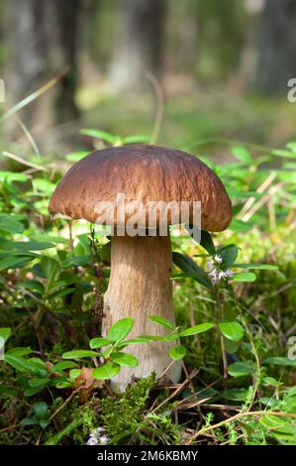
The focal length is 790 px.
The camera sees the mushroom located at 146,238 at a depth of 497 millimetres.
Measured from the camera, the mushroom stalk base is 503 millimetres away.
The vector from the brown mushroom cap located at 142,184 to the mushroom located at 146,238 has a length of 57 millimetres.
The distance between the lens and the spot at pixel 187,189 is 459 millimetres.
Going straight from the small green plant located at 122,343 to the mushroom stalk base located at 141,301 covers 67 millimetres.
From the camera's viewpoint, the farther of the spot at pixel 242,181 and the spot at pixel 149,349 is the spot at pixel 242,181.
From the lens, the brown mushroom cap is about 449 millimetres away.
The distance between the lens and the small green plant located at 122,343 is 439 millimetres.
